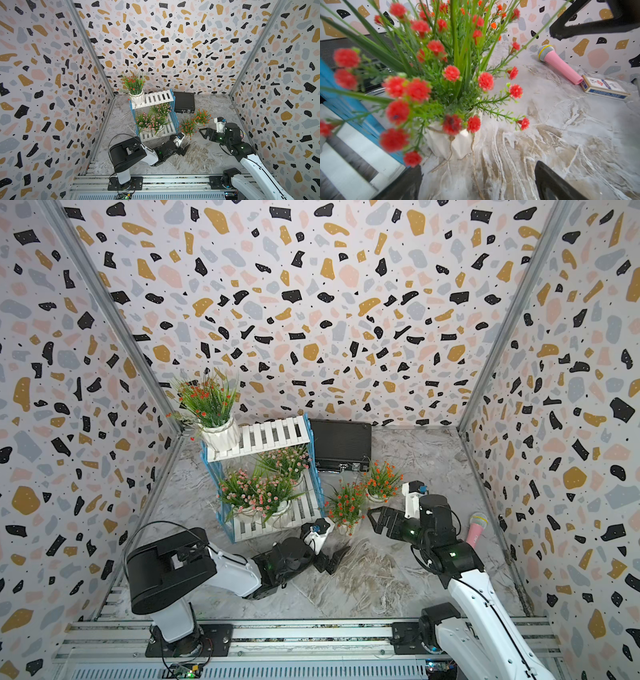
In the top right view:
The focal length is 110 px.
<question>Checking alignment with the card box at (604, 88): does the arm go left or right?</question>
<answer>Right</answer>
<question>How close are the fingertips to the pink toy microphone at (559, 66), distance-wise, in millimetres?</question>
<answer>Approximately 405 mm</answer>
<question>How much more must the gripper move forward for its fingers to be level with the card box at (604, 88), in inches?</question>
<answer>Approximately 8.4 in</answer>
